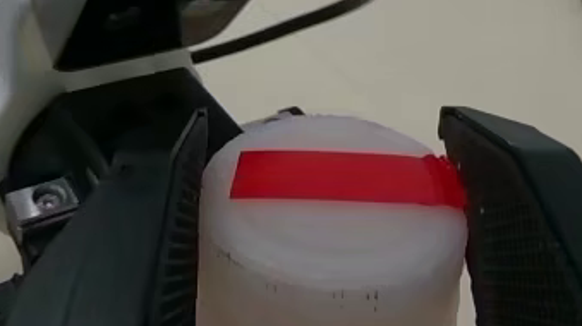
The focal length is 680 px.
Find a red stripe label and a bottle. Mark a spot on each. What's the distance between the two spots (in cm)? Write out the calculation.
Red stripe label: pixel (270, 175), depth ~ 9.8 cm
Bottle: pixel (335, 223), depth ~ 9.0 cm
Offset in the image plane ~ 1.0 cm
Depth offset = 9.8 - 9.0 = 0.8 cm
Straight-line distance = sqrt(offset in the image plane**2 + depth offset**2) = sqrt(1.0**2 + 0.8**2) = 1.3 cm
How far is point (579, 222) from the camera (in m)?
0.068
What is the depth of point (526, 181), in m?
0.072
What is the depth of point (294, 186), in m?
0.096
